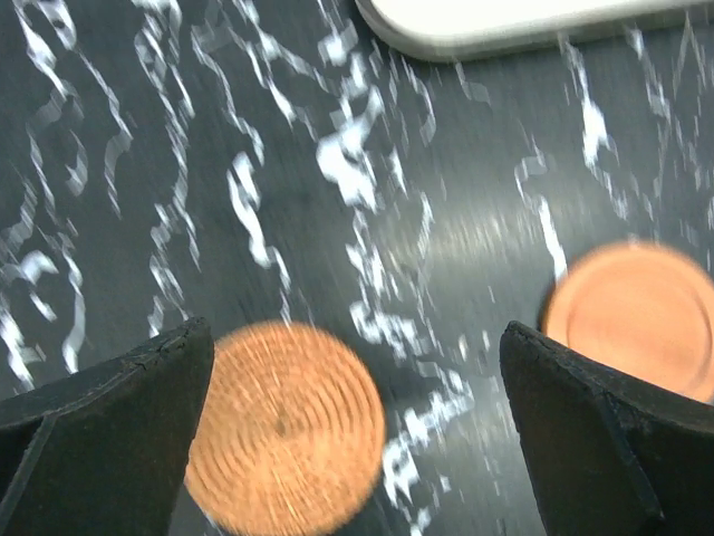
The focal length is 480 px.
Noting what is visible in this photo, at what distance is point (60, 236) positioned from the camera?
0.779 feet

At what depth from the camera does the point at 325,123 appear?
242 millimetres

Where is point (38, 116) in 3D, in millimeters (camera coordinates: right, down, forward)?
(-160, -76, 243)

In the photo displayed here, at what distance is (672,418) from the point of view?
2.86 inches

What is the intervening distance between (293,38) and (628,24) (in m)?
0.170

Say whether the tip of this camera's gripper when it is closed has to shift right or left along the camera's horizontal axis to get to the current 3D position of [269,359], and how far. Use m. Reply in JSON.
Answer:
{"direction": "left", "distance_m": 0.040}

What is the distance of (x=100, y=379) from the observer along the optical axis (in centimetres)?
9.5

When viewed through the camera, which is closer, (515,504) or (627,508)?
(627,508)

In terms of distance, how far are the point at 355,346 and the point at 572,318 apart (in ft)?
0.341

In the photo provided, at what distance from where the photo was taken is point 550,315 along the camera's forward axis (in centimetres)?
22.5

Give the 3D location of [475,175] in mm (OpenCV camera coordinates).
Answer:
(59, -46, 239)

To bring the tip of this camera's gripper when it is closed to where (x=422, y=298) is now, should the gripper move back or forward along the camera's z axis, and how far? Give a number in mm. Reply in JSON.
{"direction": "forward", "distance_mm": 85}

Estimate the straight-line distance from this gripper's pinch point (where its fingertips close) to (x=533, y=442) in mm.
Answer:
59

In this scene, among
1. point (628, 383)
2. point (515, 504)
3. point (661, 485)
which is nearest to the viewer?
point (661, 485)

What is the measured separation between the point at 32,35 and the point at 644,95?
1.029ft

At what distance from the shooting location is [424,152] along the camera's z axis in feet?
0.788

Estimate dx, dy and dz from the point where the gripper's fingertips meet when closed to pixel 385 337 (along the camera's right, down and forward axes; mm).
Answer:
(14, 14, 83)

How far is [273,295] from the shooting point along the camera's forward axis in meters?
0.234

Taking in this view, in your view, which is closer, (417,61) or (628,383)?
(628,383)

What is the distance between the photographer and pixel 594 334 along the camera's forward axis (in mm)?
225

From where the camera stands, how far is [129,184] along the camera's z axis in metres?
0.239

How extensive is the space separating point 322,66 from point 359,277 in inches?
4.27

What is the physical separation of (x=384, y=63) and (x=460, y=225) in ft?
0.298

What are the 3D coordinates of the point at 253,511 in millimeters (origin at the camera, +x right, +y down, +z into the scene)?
(-48, 112, 220)

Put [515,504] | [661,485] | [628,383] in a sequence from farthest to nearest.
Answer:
1. [515,504]
2. [628,383]
3. [661,485]

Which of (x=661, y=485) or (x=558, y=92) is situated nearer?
(x=661, y=485)

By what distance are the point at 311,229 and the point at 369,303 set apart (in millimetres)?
46
